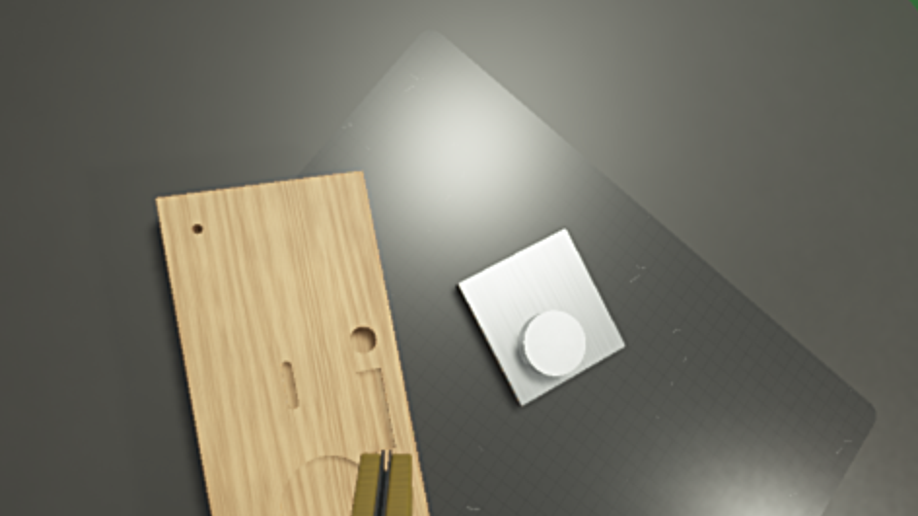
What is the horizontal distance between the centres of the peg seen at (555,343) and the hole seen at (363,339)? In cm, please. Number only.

10.4

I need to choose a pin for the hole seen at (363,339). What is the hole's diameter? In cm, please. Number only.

1.4

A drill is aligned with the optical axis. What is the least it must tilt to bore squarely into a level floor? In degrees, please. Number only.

16

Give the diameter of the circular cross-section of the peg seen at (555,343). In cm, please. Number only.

3.5

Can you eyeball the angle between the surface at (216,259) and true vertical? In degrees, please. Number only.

90

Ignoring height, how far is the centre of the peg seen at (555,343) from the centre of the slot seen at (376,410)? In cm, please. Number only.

10.3

